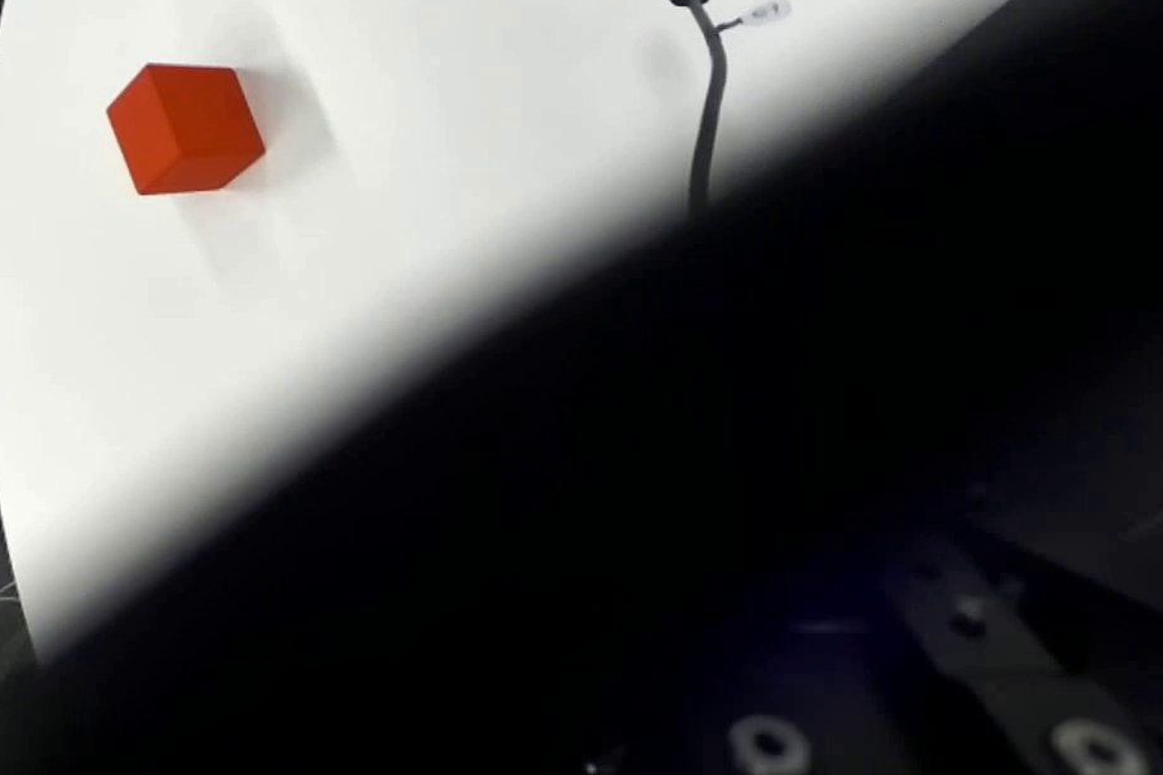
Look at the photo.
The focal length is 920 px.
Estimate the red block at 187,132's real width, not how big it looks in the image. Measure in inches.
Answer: A gripper closing on the red block at 187,132 needs an opening of about 2.9 inches.
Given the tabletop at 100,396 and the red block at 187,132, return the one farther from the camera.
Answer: In this photo, of the tabletop at 100,396 and the red block at 187,132, the more distant one is the tabletop.
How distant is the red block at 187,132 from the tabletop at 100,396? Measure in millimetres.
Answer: Between the tabletop at 100,396 and the red block at 187,132, the distance is 303 millimetres.
